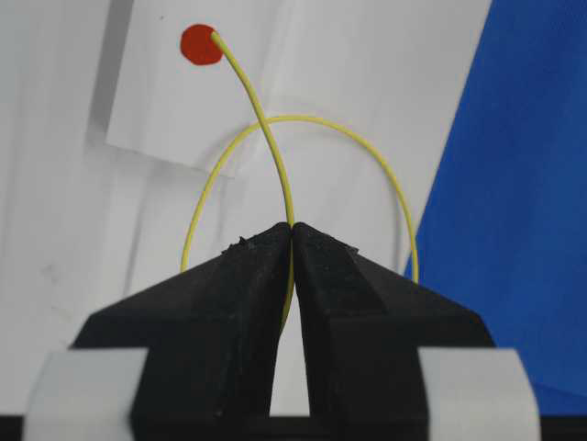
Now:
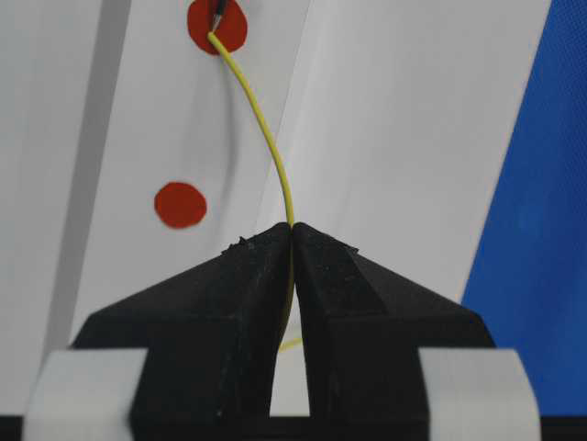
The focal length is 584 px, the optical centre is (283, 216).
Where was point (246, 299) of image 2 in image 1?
on the gripper
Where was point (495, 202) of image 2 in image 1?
out of view
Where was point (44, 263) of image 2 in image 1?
out of view
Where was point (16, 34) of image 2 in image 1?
out of view
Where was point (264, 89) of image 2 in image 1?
out of view
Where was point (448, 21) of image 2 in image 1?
out of view
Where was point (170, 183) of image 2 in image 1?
out of view
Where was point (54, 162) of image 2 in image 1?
out of view
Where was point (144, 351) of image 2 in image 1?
on the gripper
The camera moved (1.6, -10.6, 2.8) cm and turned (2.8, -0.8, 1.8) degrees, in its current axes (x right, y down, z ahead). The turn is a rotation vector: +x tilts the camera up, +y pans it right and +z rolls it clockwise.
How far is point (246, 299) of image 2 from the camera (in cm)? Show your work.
Match in image 1: it moves with the camera, so can't triangulate
Estimated depth ≈ 8.6 cm
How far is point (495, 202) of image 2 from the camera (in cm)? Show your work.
Match in image 1: out of view, so can't triangulate
Estimated depth ≈ 22.6 cm
